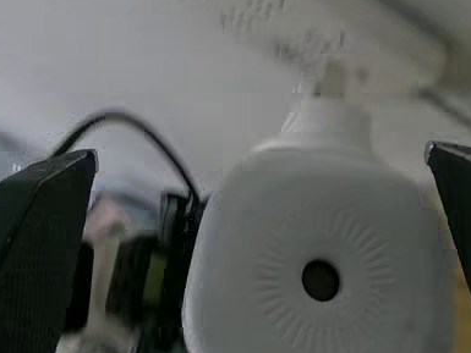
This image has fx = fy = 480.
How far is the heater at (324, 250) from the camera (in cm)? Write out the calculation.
Physical size ~ 4.8 cm
Opposite edges: (195, 249), (453, 251)
Apparent size = sqrt((453 - 195)**2 + (251 - 249)**2) = 258 px
Depth = focal length * physical size / apparent size = 480 * 4.8 / 258 = 8.9 cm
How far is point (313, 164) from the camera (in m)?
0.092
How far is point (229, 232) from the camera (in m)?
0.093
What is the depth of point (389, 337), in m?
0.082
